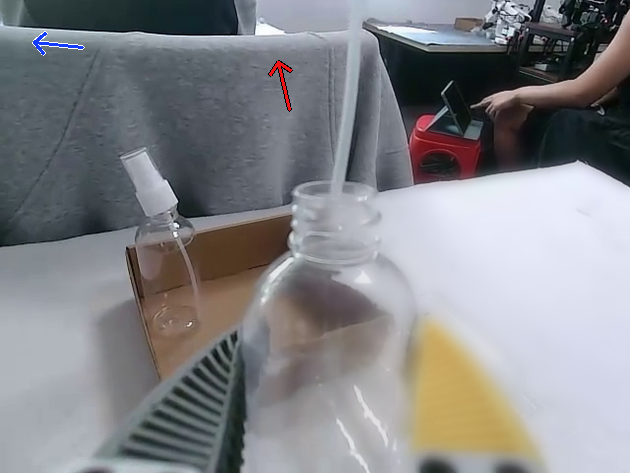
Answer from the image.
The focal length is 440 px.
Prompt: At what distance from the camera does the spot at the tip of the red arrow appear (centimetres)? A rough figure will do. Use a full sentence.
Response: Along the camera's viewing axis, the spot at the tip of the red arrow is 45 centimetres out.

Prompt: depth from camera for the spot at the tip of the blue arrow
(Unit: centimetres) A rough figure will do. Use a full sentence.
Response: The distance from the camera to the spot at the tip of the blue arrow is 38 centimetres.

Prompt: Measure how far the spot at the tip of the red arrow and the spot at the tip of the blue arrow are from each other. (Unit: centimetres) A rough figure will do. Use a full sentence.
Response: Taking depth into account, the spot at the tip of the red arrow and the spot at the tip of the blue arrow are 22 centimetres apart.

